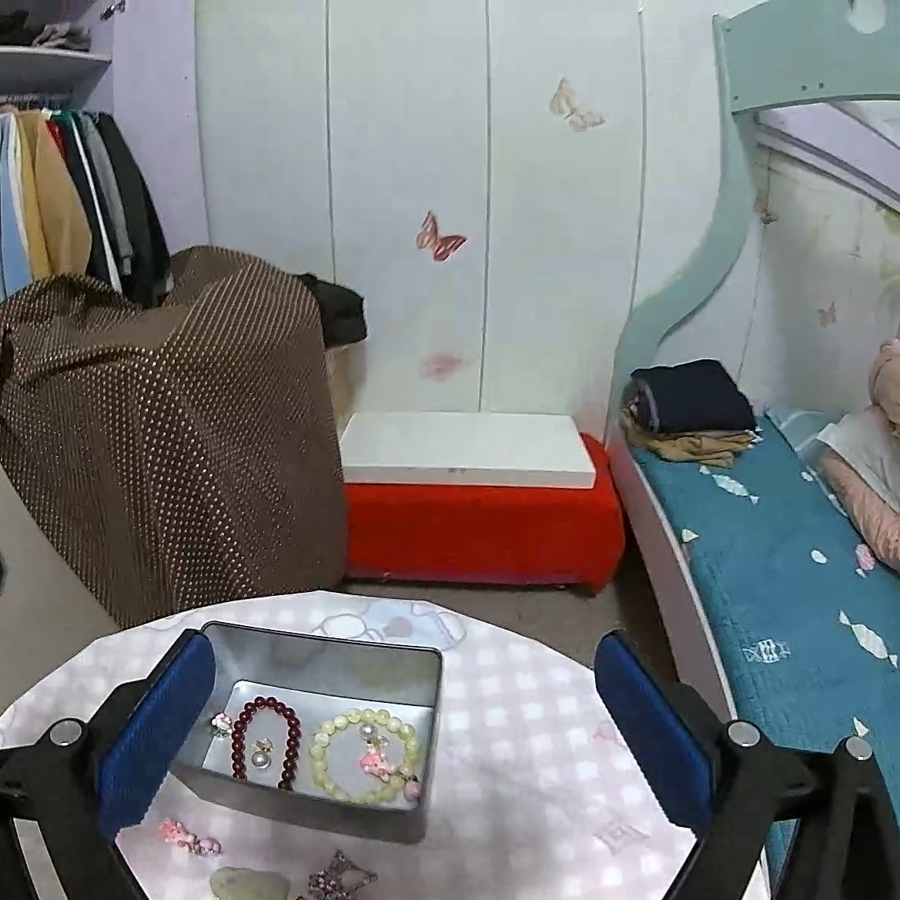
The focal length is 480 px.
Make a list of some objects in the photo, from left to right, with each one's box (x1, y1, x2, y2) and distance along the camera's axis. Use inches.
gray metal box: [171, 623, 442, 843]; 10.9 in
folded dark clothing: [297, 273, 367, 349]; 40.2 in
pale green bead bracelet: [309, 708, 420, 805]; 9.3 in
white rectangular box: [340, 412, 595, 489]; 45.2 in
red fabric box: [346, 435, 625, 591]; 44.7 in
folded dark clothing: [624, 359, 756, 434]; 38.0 in

